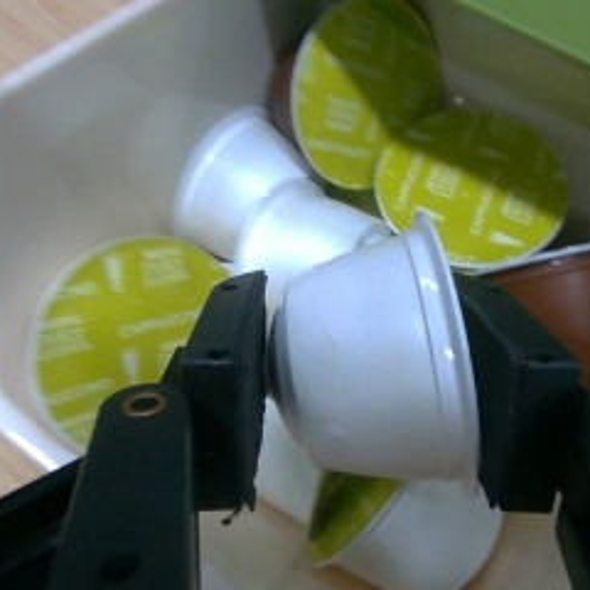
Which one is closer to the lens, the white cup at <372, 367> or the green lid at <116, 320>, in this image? white cup
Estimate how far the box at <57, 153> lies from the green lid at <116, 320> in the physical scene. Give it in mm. 37
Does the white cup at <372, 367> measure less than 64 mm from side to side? Yep
